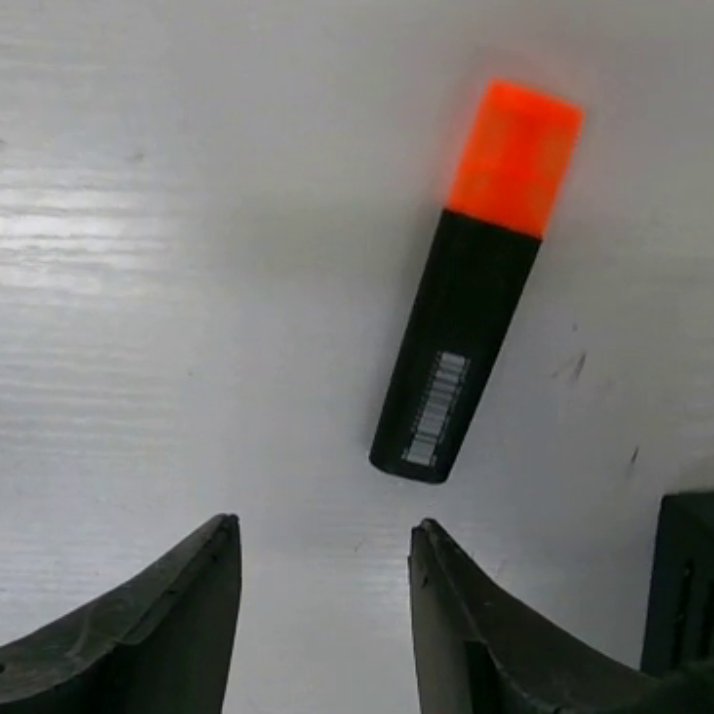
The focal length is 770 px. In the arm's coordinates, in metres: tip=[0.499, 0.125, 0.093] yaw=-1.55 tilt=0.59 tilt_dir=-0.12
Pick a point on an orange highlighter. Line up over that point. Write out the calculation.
Orange highlighter: at (494, 219)
Spot straight below the gripper: (308, 428)
Offset right in the picture: about 0.046 m
Offset up in the picture: about 0.059 m
Picture right, in the arm's axes = (cos(yaw), sin(yaw)) = (cos(-1.55), sin(-1.55)) = (0.021, -1.000)
Picture up, in the arm's axes = (-sin(yaw), cos(yaw)) = (1.000, 0.021)
Move = offset right * picture right + offset up * picture up = 0.046 * (0.021, -1.000) + 0.059 * (1.000, 0.021) = (0.060, -0.045) m
Goal = tip + move = (0.499, 0.125) + (0.060, -0.045) = (0.559, 0.080) m
Length of the move = sqrt(0.060^2 + (-0.045)^2) = 0.075 m
Lined up before moving (within 0.02 m)? 0.075 >= 0.02, so no
